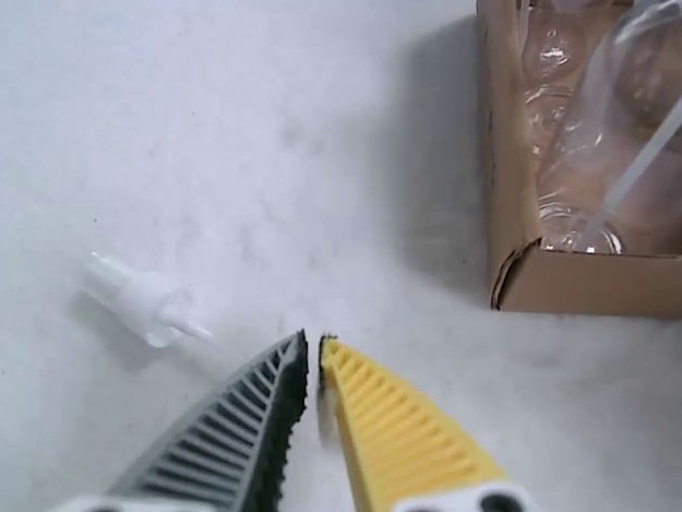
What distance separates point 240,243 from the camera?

0.198 meters.

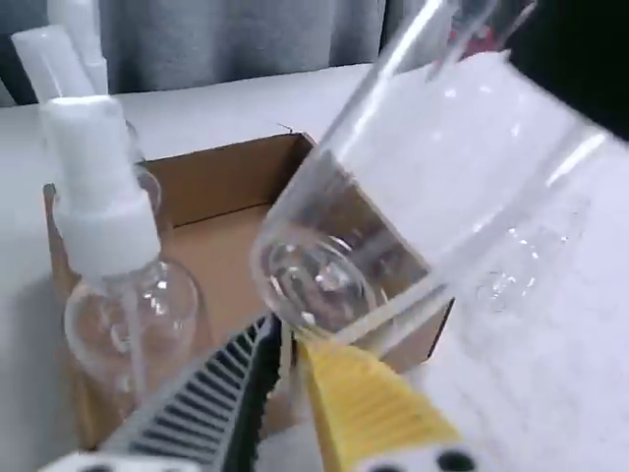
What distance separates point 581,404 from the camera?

0.208 meters.

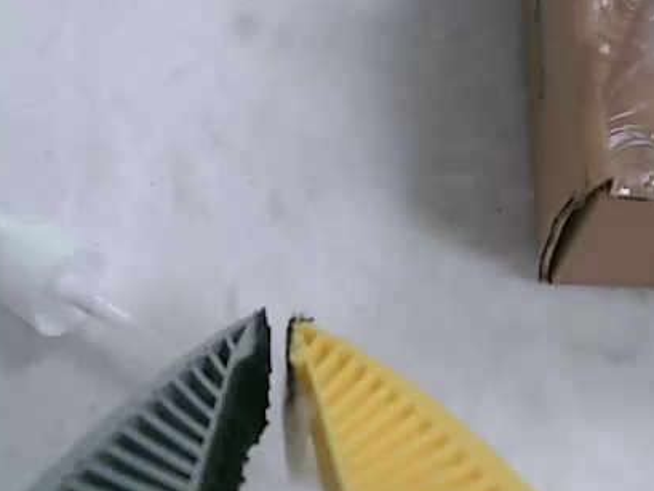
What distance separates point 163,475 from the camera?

0.097 meters.

